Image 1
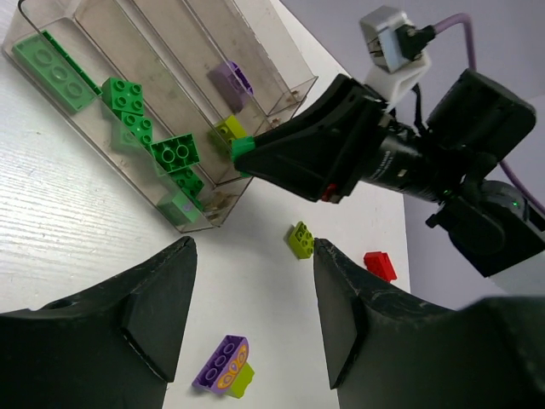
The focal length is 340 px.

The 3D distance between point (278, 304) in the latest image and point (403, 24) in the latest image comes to 34.9 centimetres.
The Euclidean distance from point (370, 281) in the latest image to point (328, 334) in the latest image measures 3.0 centimetres.
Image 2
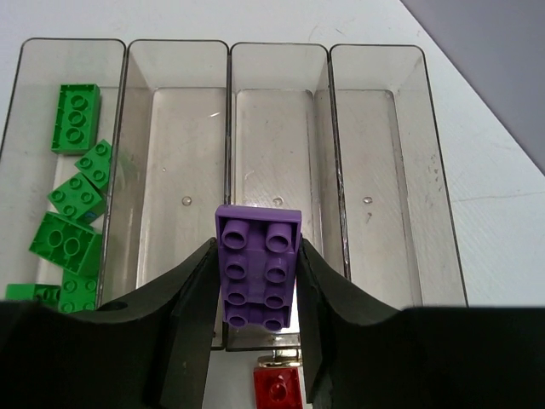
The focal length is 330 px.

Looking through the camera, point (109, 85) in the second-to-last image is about 30.9 centimetres away.
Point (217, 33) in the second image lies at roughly 33.6 centimetres from the camera.
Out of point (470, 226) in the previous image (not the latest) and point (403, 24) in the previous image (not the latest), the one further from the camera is point (470, 226) in the previous image (not the latest).
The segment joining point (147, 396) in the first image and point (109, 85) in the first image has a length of 29.7 centimetres.
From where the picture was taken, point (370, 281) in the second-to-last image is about 9.4 centimetres away.
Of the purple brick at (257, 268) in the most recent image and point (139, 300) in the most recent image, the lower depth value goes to point (139, 300) in the most recent image.
